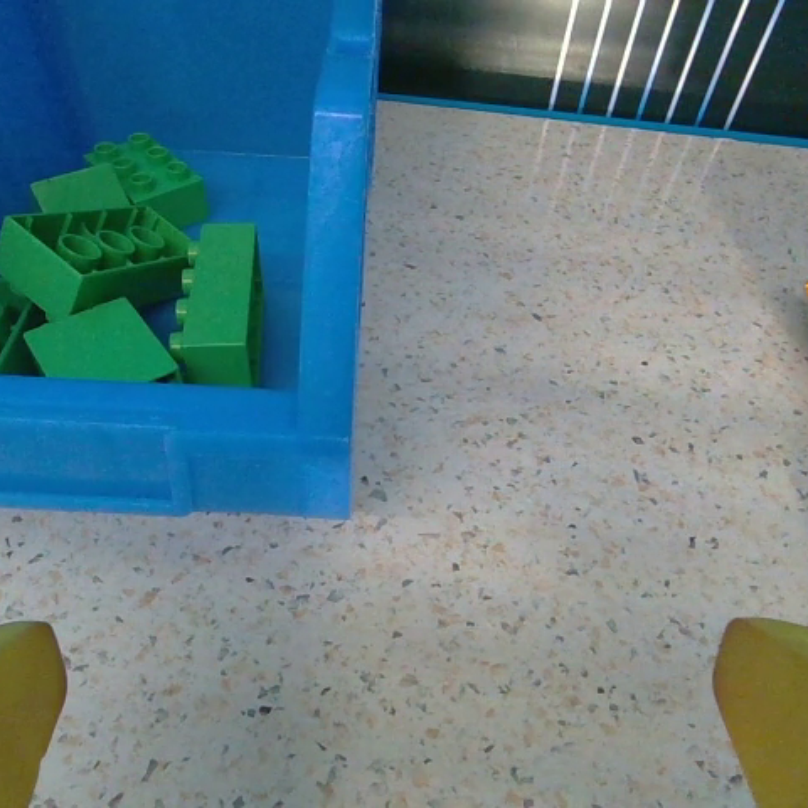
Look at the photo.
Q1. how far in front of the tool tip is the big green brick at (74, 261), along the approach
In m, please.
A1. 0.131 m

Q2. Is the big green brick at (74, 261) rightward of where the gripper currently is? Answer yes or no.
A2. No

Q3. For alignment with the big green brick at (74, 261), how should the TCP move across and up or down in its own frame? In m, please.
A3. 0.095 m to the left, 0.024 m up

